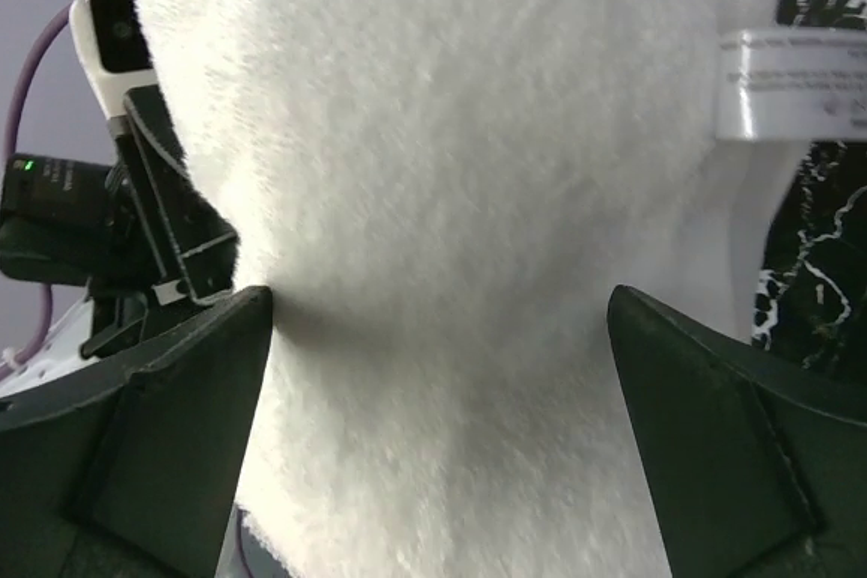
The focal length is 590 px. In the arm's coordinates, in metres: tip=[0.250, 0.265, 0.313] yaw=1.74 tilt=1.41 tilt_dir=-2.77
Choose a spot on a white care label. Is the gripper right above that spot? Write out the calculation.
White care label: pixel (791, 84)
Going straight down, the gripper lands at: (439, 301)
Error right in the image ~ 0.078 m
Error up in the image ~ 0.043 m
Image right, in the arm's axes = (cos(yaw), sin(yaw)) = (cos(1.74), sin(1.74)) = (-0.168, 0.986)
Image up, in the arm's axes = (-sin(yaw), cos(yaw)) = (-0.986, -0.168)
Move = error right * image right + error up * image up = 0.078 * (-0.168, 0.986) + 0.043 * (-0.986, -0.168) = (-0.056, 0.070) m
Target = tip + move = (0.250, 0.265) + (-0.056, 0.070) = (0.194, 0.335) m
Length of the move = sqrt((-0.056)**2 + 0.070**2) = 0.090 m
Lined up (within 0.02 m)? 0.090 >= 0.02, so no
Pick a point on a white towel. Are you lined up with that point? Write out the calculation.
White towel: pixel (434, 68)
Going straight down, the gripper lands at: (439, 301)
Error right in the image ~ 0.031 m
Error up in the image ~ 0.040 m
Image right, in the arm's axes = (cos(yaw), sin(yaw)) = (cos(1.74), sin(1.74)) = (-0.168, 0.986)
Image up, in the arm's axes = (-sin(yaw), cos(yaw)) = (-0.986, -0.168)
Move = error right * image right + error up * image up = 0.031 * (-0.168, 0.986) + 0.040 * (-0.986, -0.168) = (-0.045, 0.024) m
Target = tip + move = (0.250, 0.265) + (-0.045, 0.024) = (0.205, 0.289) m
Length of the move = sqrt((-0.045)**2 + 0.024**2) = 0.051 m
Lined up (within 0.02 m)? 0.051 >= 0.02, so no
